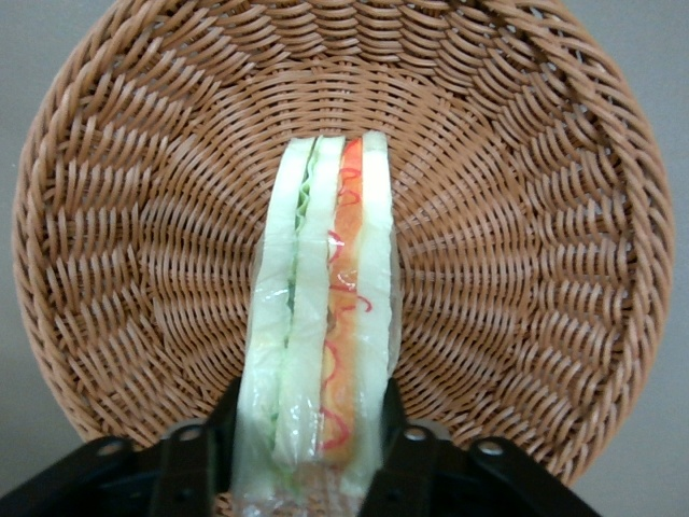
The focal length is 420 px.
The estimated depth of pixel (156, 305) from the camera is 9.3 inches.
From the camera, pixel (60, 434) is more distant than pixel (297, 158) by 3.6 inches.
Of the pair pixel (412, 114) and pixel (631, 329), the one farther out is pixel (412, 114).
